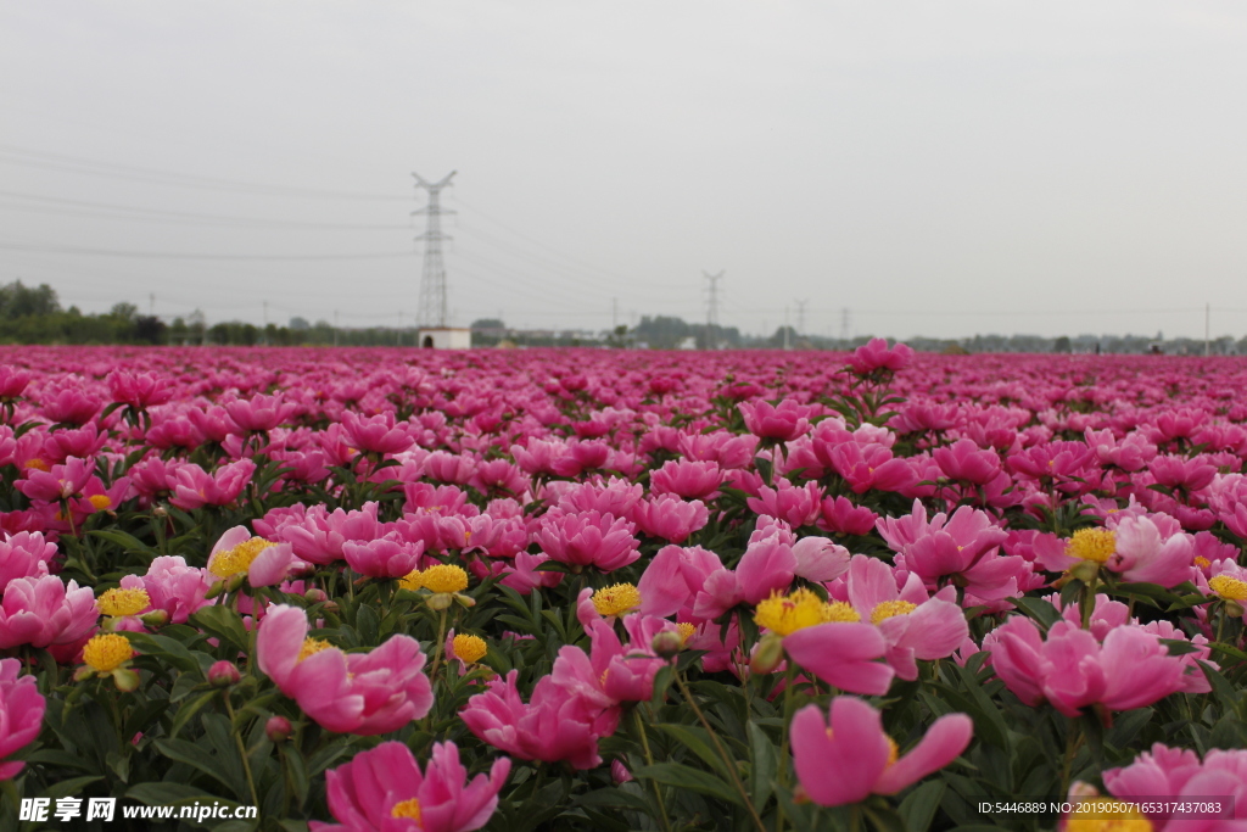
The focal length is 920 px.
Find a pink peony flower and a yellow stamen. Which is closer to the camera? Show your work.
Pink peony flower: at (866, 750), depth ≈ 46.9 cm
Yellow stamen: at (790, 612), depth ≈ 56.8 cm
Comparison: 46.9 < 56.8
Answer: pink peony flower
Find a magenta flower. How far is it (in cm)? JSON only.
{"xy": [1084, 665], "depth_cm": 58.2}
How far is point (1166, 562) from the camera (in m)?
0.816
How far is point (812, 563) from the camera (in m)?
0.769
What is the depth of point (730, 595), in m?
0.740
